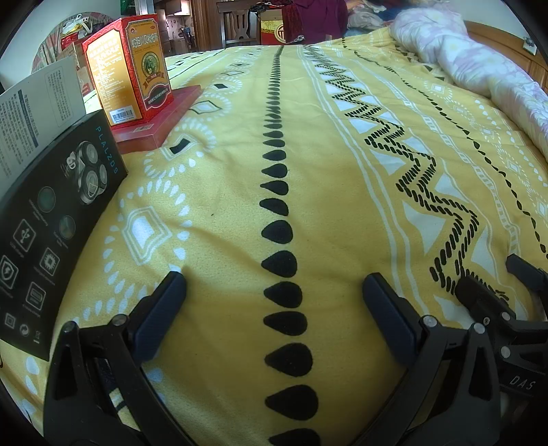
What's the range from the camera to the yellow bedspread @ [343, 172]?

15.2 centimetres

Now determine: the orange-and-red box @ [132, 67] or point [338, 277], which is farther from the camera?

the orange-and-red box @ [132, 67]

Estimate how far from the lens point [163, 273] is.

10.2 centimetres

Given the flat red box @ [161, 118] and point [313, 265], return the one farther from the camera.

the flat red box @ [161, 118]

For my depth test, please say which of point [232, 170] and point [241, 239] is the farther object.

point [232, 170]

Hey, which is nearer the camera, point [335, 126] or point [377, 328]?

point [377, 328]

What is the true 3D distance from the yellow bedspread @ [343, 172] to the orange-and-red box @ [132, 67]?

24.6 centimetres

